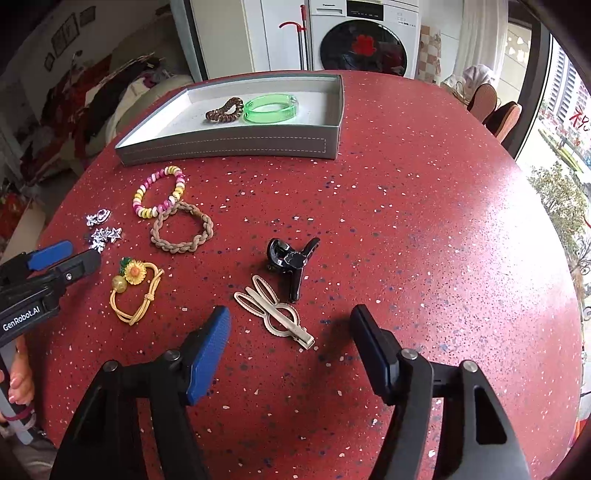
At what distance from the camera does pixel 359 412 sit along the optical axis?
95 mm

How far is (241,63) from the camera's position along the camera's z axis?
0.80 meters

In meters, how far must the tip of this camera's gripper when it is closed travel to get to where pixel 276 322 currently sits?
0.009

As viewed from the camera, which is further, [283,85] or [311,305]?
[283,85]

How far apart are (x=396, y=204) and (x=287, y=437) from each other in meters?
0.18

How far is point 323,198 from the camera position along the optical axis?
0.17m

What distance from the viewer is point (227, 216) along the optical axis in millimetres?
173

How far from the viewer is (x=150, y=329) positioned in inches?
5.03

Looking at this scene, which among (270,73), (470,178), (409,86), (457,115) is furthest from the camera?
(270,73)

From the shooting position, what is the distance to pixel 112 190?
0.22m

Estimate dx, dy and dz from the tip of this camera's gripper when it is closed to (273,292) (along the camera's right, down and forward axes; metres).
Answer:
(-0.011, -0.012, 0.007)

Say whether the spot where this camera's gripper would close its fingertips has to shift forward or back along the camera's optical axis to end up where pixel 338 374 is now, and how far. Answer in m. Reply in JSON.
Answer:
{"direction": "back", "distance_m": 0.021}

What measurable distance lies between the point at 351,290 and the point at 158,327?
0.422ft

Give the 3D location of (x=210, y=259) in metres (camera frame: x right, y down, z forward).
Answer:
(-0.055, 0.005, 0.153)

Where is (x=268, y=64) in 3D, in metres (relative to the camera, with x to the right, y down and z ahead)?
(-0.123, -1.137, 1.020)

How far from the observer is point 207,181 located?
19.9 cm

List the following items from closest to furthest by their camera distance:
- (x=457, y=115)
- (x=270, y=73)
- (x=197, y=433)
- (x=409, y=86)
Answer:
(x=197, y=433) < (x=457, y=115) < (x=409, y=86) < (x=270, y=73)

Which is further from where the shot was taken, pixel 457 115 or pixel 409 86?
pixel 409 86

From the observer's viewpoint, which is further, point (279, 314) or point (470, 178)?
point (470, 178)

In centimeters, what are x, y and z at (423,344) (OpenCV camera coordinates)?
(8.0, 5.5, 11.0)

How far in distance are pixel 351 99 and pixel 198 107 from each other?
0.26 metres

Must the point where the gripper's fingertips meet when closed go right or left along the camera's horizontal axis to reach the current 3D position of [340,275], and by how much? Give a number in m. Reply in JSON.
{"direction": "right", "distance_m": 0.031}

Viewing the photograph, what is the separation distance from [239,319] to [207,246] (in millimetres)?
61

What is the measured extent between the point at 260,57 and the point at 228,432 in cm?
139.8

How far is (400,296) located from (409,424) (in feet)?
0.31

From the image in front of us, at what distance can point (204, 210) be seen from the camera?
0.18 m

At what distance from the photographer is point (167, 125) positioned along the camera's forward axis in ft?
0.98
